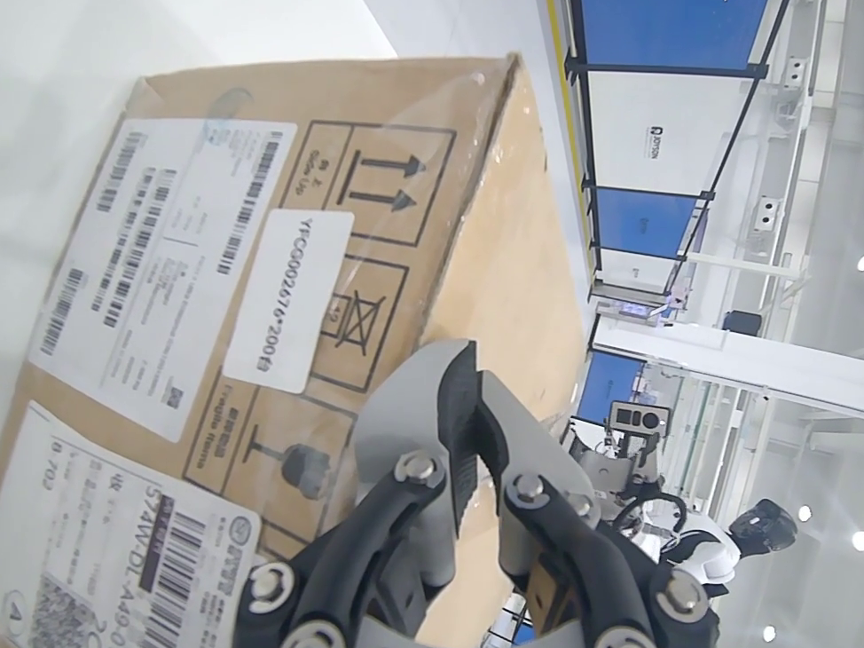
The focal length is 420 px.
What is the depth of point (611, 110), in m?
2.843
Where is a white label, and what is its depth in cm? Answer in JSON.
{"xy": [129, 325], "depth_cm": 13.2}
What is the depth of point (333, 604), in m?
0.064
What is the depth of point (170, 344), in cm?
12.5
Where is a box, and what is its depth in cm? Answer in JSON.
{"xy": [274, 230], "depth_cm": 12.2}
